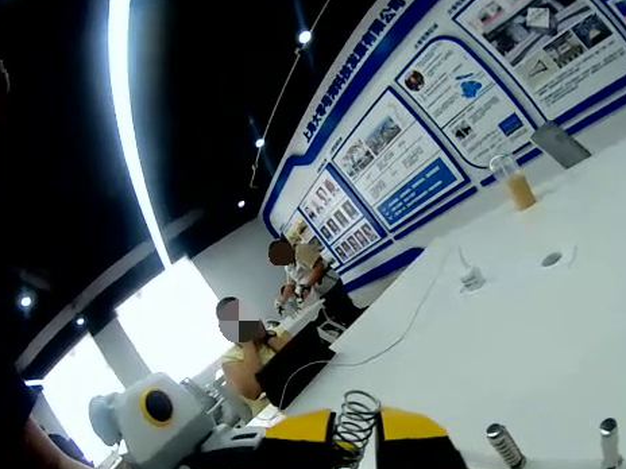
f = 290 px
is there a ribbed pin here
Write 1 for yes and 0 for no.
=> 1
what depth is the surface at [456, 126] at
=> 6.3ft.
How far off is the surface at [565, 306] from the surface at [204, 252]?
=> 16.9ft.
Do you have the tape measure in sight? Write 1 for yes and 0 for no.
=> 0
